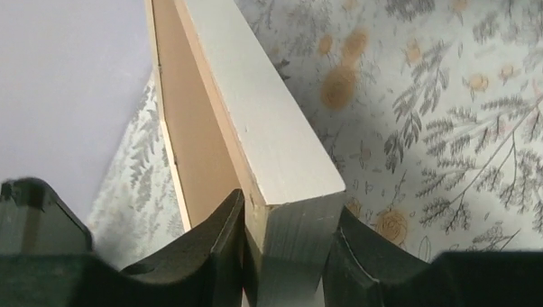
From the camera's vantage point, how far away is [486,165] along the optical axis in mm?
242

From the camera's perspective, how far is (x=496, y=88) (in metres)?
0.247

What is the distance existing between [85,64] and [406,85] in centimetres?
57.9

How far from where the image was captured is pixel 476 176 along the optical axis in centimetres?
24.4

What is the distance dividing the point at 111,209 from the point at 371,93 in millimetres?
555

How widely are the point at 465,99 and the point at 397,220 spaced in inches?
3.88

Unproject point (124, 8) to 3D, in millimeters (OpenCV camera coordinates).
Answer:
(-251, -250, 673)

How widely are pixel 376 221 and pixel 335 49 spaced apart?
0.572ft

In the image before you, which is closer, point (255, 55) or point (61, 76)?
point (255, 55)

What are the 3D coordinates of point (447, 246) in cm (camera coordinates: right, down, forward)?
(11.5, 6.1, 24.8)

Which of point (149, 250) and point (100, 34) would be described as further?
point (100, 34)

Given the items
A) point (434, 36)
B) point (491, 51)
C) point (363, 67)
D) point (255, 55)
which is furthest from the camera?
point (363, 67)

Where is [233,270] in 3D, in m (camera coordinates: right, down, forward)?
(-0.008, 0.026, 0.086)

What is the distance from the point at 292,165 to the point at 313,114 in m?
0.279

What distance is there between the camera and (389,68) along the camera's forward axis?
319 millimetres

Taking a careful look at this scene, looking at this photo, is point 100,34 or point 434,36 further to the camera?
point 100,34

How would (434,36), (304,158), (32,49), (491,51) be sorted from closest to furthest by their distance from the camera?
(304,158), (491,51), (434,36), (32,49)

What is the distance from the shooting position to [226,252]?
0.275 ft

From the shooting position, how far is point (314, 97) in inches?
14.91

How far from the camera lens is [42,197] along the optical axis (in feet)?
1.644

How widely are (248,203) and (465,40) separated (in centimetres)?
24.3

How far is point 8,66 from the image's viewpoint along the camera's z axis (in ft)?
2.047

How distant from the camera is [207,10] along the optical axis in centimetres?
15.6
